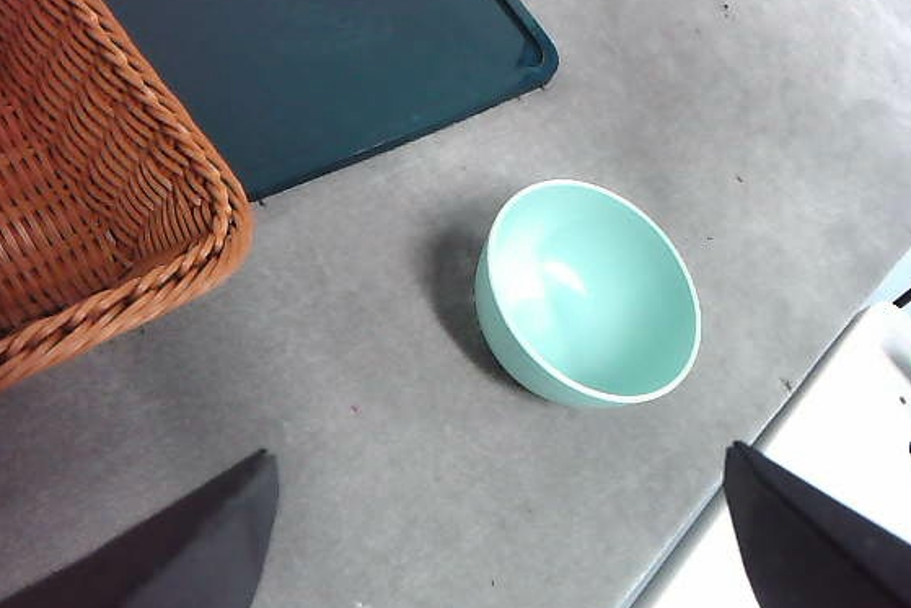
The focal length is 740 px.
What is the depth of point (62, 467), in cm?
27.2
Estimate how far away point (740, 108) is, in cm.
58.8
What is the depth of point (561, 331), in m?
0.41
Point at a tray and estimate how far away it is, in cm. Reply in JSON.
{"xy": [299, 35], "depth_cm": 41.1}
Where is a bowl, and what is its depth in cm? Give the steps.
Location: (590, 294)
Opposite edges: (475, 293), (695, 293)
Span in the image = 695 - 475 = 220 px
Actual span ≈ 11.7 cm
Distance = focal length * actual span / span in the image = 740 * 11.7 / 220 = 39.4 cm
